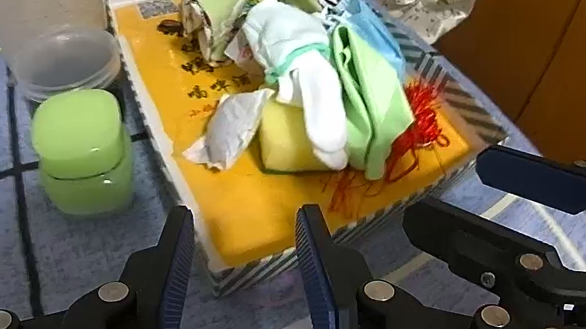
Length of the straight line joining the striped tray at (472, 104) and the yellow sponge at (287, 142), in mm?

156

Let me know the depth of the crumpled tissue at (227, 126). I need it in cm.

23.7

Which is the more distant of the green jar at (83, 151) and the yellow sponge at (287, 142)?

yellow sponge

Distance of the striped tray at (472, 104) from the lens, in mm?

265

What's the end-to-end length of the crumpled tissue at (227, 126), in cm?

5.6

